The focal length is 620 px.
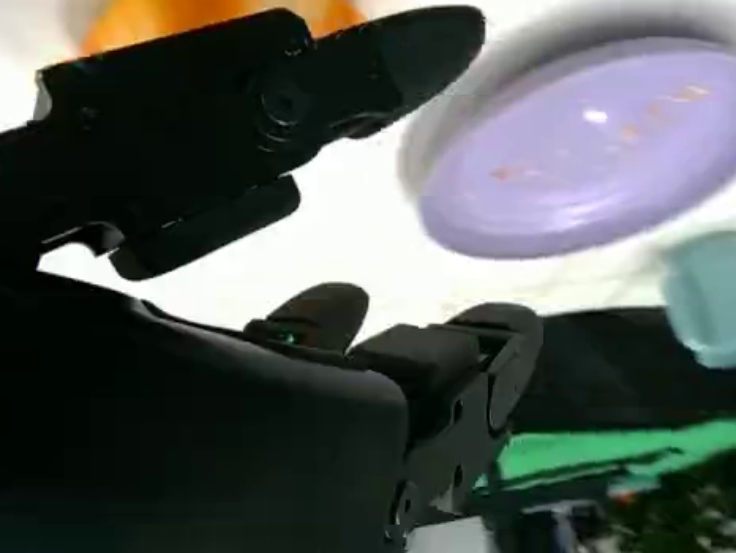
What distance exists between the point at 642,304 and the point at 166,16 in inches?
22.90

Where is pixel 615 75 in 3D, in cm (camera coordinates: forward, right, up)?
(28.5, 11.9, 9.7)

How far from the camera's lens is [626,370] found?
36.46 inches

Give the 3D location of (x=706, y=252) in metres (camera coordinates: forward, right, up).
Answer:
(0.508, 0.290, 0.021)

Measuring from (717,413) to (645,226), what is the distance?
2.294ft

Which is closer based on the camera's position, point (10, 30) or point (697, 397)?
point (10, 30)

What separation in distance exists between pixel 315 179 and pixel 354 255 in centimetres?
9.7

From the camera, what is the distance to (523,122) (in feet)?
1.00

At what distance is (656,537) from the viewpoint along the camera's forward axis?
374.4 centimetres

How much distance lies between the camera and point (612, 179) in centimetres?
37.7

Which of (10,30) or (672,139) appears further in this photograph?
(672,139)

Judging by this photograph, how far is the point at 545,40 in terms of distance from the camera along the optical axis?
0.26m

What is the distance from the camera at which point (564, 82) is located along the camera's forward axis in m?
0.25

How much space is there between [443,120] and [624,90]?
0.09 m

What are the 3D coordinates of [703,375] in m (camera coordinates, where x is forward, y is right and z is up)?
(0.948, 0.533, -0.158)

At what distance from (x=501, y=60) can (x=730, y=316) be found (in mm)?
343

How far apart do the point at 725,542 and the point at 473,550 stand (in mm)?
2066

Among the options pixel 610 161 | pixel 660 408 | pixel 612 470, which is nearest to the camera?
pixel 610 161

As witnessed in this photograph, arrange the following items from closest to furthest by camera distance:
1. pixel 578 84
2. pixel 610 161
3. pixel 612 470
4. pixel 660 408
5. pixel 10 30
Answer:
pixel 10 30
pixel 578 84
pixel 610 161
pixel 660 408
pixel 612 470

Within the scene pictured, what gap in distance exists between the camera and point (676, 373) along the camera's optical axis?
942 millimetres

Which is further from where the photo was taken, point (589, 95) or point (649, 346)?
point (649, 346)

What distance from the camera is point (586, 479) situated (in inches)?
54.06

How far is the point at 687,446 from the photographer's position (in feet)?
3.47
